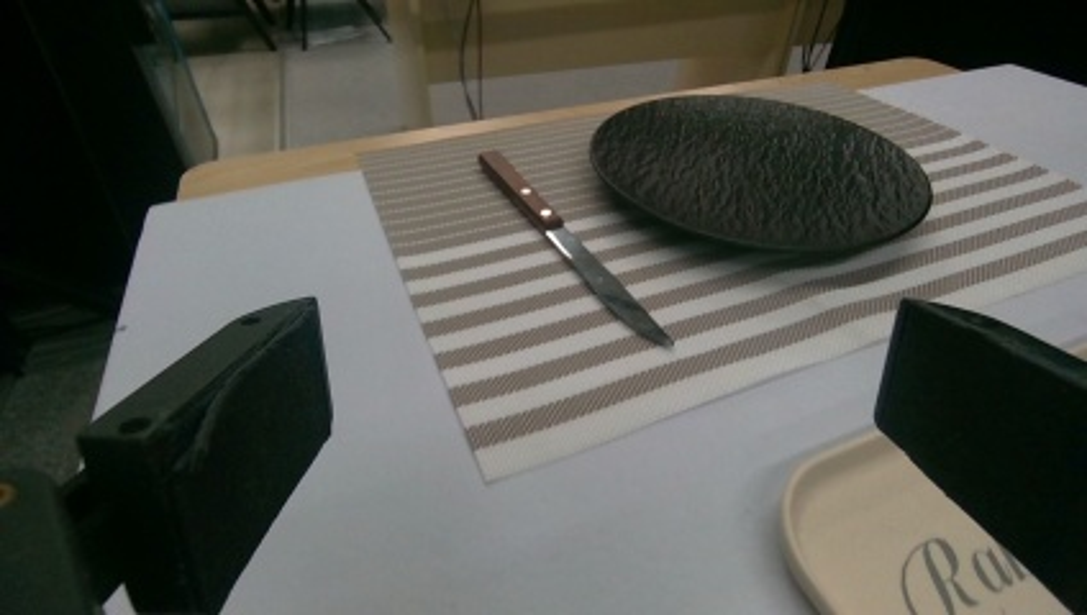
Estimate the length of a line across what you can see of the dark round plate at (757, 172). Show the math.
Real size ~ 20.2 cm
Edge pixels: (590, 145), (929, 202)
Size in the image = sqrt((929 - 590)**2 + (202 - 145)**2) = 344 px
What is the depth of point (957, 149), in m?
0.424
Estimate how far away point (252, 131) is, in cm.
209.4
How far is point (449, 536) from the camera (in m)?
0.190
